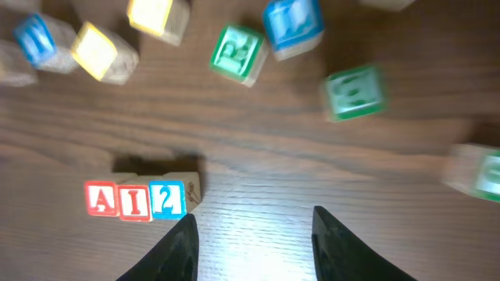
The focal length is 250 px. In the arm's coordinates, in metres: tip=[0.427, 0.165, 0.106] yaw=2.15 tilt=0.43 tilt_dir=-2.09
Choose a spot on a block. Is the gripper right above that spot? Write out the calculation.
Block: pixel (294, 23)
Going straight down, the gripper lands at: (276, 175)
Offset right in the image ≈ 0.014 m
Offset up in the image ≈ 0.107 m
Image right, in the arm's axes = (cos(yaw), sin(yaw)) = (cos(2.15), sin(2.15)) = (-0.547, 0.837)
Image up, in the arm's axes = (-sin(yaw), cos(yaw)) = (-0.837, -0.547)
Move = offset right × image right + offset up × image up = 0.014 × (-0.547, 0.837) + 0.107 × (-0.837, -0.547) = (-0.097, -0.047) m
Goal = tip + move = (0.427, 0.165) + (-0.097, -0.047) = (0.330, 0.118) m
Distance to move = √((-0.097)² + (-0.047)²) = 0.108 m
Lined up (within 0.02 m)? 0.108 ≥ 0.02, so no
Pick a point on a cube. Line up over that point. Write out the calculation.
Cube: pixel (105, 55)
Going straight down, the gripper lands at: (276, 175)
Offset right in the image ≈ -0.130 m
Offset up in the image ≈ 0.094 m
Image right, in the arm's axes = (cos(yaw), sin(yaw)) = (cos(2.15), sin(2.15)) = (-0.547, 0.837)
Image up, in the arm's axes = (-sin(yaw), cos(yaw)) = (-0.837, -0.547)
Move = offset right × image right + offset up × image up = -0.130 × (-0.547, 0.837) + 0.094 × (-0.837, -0.547) = (-0.008, -0.160) m
Goal = tip + move = (0.427, 0.165) + (-0.008, -0.160) = (0.419, 0.005) m
Distance to move = √((-0.008)² + (-0.160)²) = 0.160 m
Already lined up (within 0.02 m)? 0.160 ≥ 0.02, so no
